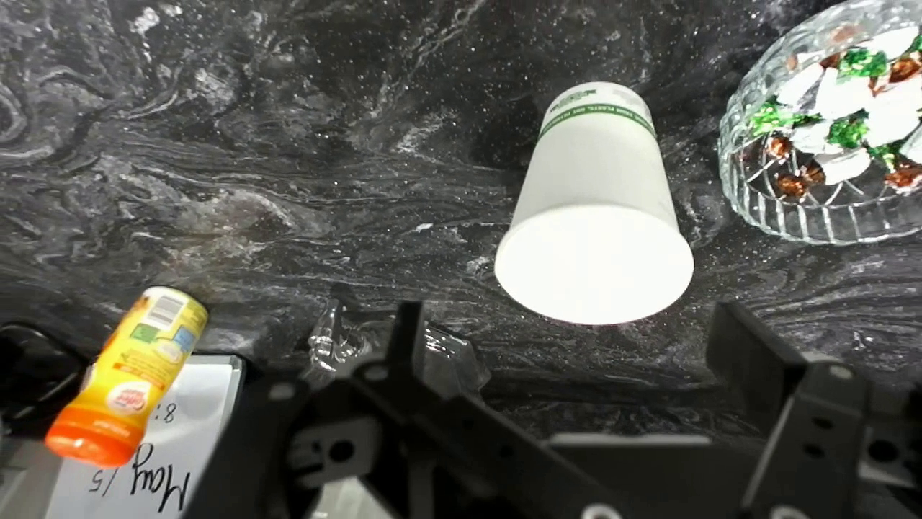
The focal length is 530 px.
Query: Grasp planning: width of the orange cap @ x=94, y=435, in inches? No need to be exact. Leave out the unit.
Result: 2
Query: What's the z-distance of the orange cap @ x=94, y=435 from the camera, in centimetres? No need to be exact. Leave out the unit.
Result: 49
